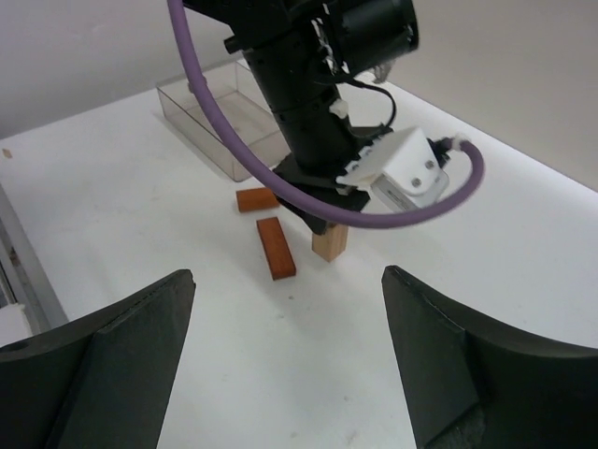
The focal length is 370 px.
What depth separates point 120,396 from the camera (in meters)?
0.088

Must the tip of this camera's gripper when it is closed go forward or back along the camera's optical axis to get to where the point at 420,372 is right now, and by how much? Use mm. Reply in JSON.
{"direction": "back", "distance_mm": 44}

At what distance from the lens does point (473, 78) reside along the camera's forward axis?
633 mm

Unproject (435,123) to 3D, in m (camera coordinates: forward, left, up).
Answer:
(0.674, -0.248, 0.189)

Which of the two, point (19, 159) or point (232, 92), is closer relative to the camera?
point (19, 159)

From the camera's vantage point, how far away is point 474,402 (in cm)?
7.2

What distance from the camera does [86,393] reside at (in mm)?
75

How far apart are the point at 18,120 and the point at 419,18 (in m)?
0.745

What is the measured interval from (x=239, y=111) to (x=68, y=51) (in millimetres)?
320

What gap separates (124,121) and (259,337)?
1.561 ft

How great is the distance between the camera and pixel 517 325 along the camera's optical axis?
0.417 m

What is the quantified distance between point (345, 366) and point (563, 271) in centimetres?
31.6

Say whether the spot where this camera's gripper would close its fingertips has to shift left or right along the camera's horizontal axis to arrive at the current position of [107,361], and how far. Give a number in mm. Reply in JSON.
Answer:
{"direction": "left", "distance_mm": 39}

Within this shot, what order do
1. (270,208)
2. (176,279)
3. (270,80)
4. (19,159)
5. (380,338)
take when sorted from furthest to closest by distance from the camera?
(19,159), (270,208), (380,338), (270,80), (176,279)

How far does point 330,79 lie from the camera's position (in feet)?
0.883

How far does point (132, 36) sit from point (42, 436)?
81.3cm

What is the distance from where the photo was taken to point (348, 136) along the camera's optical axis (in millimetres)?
303

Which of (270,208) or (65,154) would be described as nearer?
(270,208)

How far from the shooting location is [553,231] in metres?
0.511

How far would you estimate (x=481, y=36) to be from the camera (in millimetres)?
590

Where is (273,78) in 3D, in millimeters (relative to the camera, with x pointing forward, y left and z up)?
(267, 20, 108)

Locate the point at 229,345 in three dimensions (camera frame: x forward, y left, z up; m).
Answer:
(0.391, 0.076, -0.126)

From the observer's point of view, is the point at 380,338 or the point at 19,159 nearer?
the point at 380,338

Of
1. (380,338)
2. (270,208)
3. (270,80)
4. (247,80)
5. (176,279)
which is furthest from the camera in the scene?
(247,80)

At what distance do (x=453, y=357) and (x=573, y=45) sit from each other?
615mm

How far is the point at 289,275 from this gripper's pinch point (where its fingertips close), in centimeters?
29.9

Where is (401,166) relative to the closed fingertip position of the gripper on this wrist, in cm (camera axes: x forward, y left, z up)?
(10.4, -7.4, 6.1)
